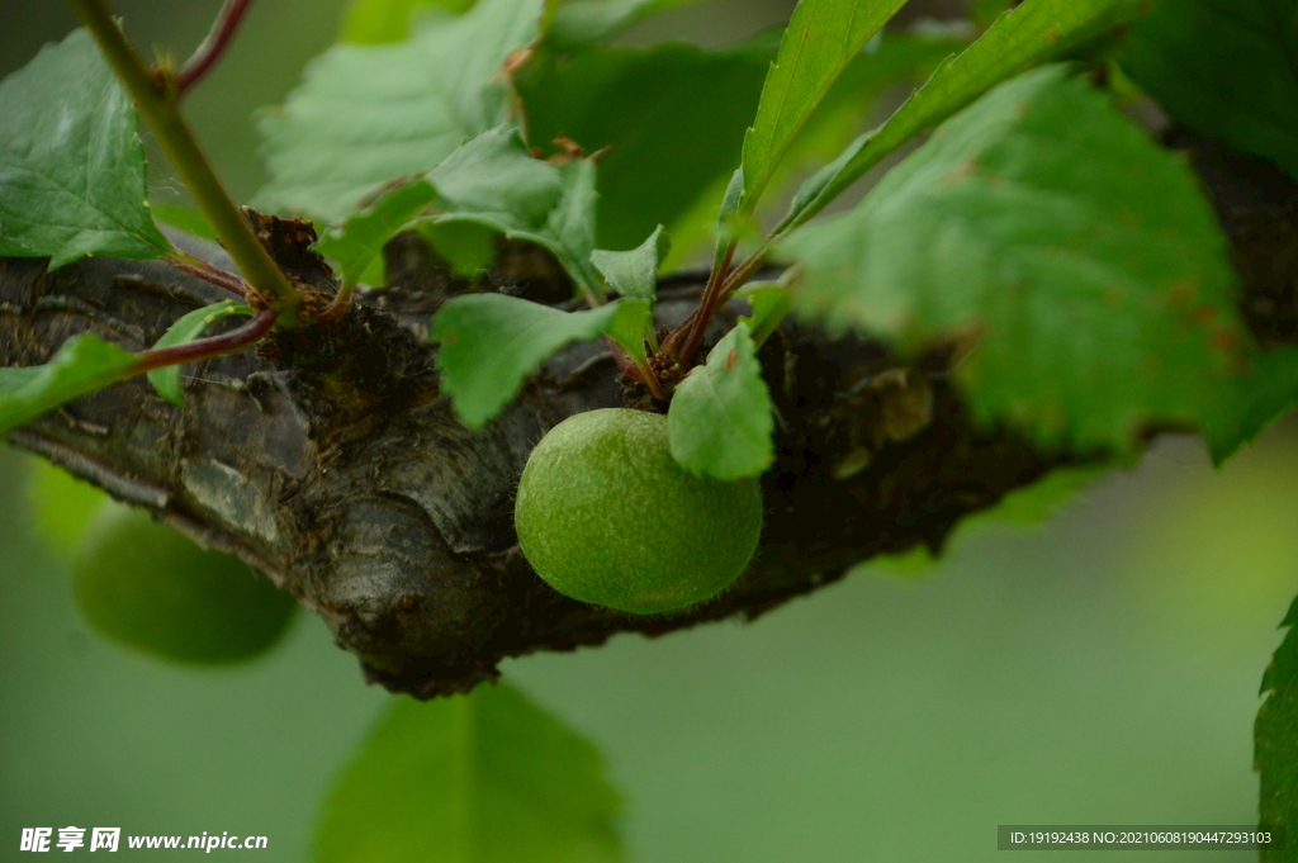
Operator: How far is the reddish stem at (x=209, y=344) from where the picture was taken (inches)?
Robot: Maybe 6.5 inches.
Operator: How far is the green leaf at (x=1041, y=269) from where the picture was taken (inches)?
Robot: Maybe 4.8 inches.
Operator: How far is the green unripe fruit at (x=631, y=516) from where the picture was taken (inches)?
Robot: Maybe 6.2 inches.
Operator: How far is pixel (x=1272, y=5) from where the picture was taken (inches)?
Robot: Maybe 7.5 inches.
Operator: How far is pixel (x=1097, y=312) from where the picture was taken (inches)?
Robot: Maybe 4.7 inches.
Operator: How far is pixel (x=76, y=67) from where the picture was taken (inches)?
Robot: Maybe 7.7 inches.
